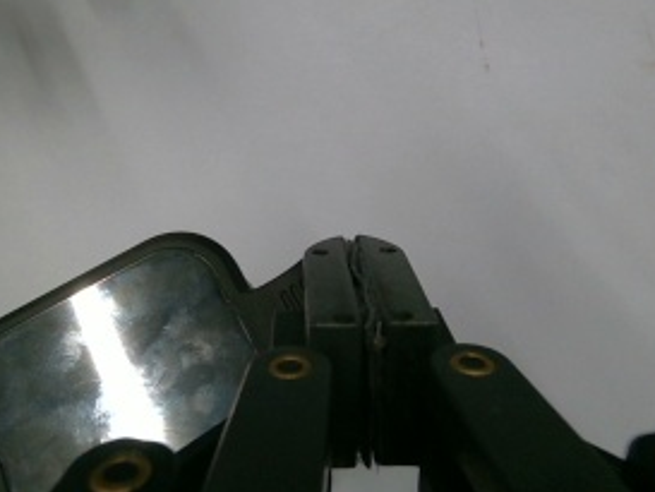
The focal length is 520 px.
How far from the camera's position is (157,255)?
5.13 inches

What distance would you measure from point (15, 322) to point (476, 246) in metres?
0.162

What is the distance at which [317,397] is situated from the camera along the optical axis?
0.216 feet

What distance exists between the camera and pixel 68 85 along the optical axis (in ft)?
0.840

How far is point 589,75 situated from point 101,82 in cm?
23.0

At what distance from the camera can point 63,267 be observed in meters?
0.220

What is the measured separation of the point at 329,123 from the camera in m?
0.236

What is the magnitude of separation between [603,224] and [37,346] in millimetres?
202

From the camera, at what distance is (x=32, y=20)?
0.274 metres

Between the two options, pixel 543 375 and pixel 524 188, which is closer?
pixel 543 375

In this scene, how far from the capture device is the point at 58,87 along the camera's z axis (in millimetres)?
256

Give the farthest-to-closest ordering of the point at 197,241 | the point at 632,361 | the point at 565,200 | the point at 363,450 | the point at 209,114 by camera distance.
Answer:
the point at 209,114, the point at 565,200, the point at 632,361, the point at 197,241, the point at 363,450

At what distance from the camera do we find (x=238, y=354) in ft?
0.340

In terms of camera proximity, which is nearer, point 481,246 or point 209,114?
point 481,246

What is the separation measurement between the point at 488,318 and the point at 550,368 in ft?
0.090

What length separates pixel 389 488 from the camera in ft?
0.595

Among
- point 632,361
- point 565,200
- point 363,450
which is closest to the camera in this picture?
point 363,450

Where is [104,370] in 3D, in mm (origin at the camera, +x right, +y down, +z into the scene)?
(-53, 30, 121)

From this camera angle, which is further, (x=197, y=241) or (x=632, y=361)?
(x=632, y=361)

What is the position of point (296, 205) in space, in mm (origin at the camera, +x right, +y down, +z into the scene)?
(-14, -17, 223)

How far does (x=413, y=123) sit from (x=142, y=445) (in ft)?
0.653

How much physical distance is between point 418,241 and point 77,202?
0.499ft

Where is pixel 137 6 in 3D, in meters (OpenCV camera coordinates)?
(-0.101, -0.128, 0.272)
